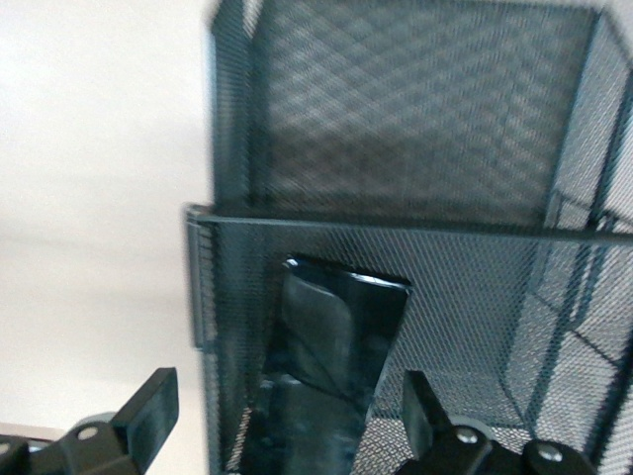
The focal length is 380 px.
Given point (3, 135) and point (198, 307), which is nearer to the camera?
point (198, 307)

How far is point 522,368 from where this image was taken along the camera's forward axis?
13.32 inches

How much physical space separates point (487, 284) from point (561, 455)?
266mm

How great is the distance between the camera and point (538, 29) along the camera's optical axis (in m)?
0.28

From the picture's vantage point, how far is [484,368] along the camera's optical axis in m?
0.37

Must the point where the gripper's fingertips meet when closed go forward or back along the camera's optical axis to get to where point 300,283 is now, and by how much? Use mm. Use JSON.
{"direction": "forward", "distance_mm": 45}

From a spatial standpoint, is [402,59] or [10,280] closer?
[402,59]

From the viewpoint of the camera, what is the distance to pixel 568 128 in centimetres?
30.1

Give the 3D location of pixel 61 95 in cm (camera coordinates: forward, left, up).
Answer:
(31.0, 21.1, 11.8)

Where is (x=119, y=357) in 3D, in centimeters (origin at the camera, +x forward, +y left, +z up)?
(38.8, 20.4, -12.1)

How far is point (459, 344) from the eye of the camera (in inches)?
14.29

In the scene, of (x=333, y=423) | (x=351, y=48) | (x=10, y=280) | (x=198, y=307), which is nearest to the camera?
(x=198, y=307)

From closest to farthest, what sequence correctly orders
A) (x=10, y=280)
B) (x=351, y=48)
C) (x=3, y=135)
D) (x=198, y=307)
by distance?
(x=198, y=307) → (x=351, y=48) → (x=3, y=135) → (x=10, y=280)

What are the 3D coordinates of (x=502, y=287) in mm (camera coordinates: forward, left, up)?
(343, -165, -44)

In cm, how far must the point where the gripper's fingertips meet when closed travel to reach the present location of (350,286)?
6.1

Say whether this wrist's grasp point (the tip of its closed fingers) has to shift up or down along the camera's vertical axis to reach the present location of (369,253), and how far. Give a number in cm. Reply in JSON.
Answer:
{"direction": "up", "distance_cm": 4.7}

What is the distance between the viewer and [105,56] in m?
0.30

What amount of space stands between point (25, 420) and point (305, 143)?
1.408 feet

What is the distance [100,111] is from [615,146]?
382 millimetres

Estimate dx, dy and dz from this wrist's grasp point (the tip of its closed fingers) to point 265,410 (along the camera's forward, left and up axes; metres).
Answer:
(0.075, 0.023, -0.047)

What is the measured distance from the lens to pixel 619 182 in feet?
0.79

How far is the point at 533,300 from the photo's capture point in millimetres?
332

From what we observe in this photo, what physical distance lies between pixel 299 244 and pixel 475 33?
0.22 m

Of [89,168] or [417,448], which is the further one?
[89,168]

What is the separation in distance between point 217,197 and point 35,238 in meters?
0.26

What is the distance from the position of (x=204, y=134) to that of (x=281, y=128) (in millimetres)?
65

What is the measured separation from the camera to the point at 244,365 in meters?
0.28
